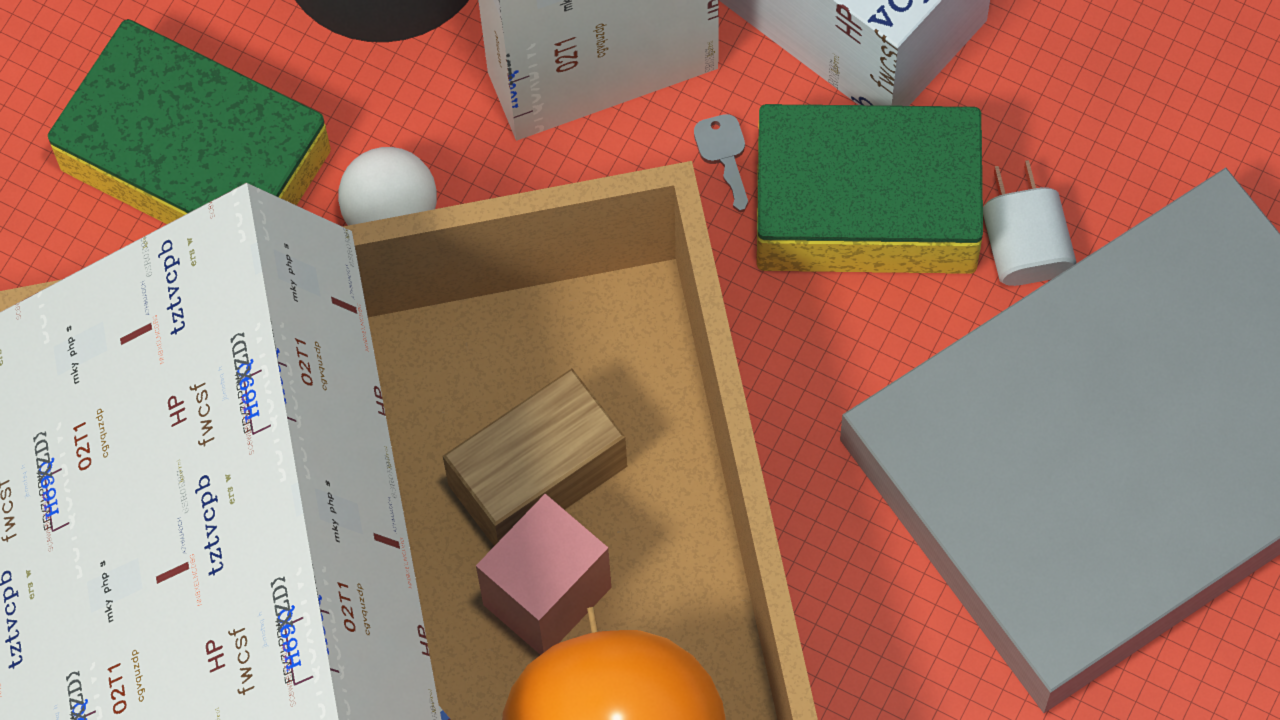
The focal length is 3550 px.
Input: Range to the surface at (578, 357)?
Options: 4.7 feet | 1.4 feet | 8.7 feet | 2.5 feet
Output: 4.7 feet
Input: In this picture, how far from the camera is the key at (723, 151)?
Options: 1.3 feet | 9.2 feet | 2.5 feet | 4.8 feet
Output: 4.8 feet
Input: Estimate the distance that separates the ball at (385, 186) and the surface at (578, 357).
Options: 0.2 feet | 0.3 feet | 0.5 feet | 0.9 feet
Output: 0.3 feet
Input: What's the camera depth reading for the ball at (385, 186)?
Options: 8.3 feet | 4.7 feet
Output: 4.7 feet
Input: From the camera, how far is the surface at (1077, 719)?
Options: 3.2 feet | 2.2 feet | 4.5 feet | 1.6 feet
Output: 4.5 feet
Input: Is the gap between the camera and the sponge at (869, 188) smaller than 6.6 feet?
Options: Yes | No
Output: Yes
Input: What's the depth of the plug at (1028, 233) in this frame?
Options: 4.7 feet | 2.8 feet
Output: 4.7 feet
